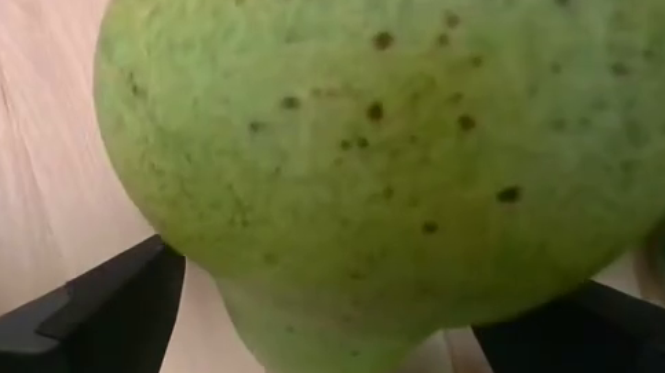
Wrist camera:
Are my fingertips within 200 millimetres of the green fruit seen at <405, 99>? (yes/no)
Yes
